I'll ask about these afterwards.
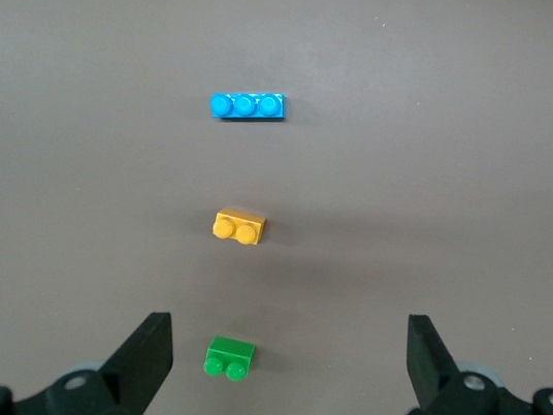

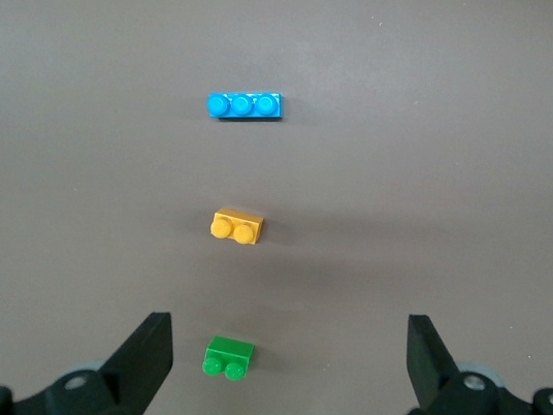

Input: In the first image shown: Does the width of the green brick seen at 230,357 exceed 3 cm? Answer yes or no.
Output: Yes.
